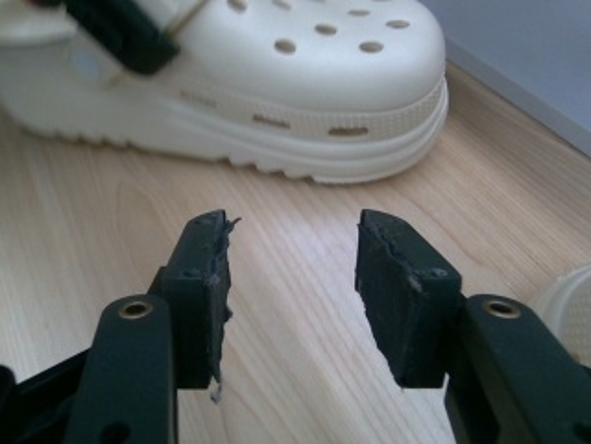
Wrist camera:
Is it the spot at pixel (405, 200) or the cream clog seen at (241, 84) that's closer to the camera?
The cream clog seen at (241, 84)
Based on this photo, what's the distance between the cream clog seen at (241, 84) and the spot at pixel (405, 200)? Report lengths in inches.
3.9 inches
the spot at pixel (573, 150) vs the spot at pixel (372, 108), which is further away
The spot at pixel (573, 150)
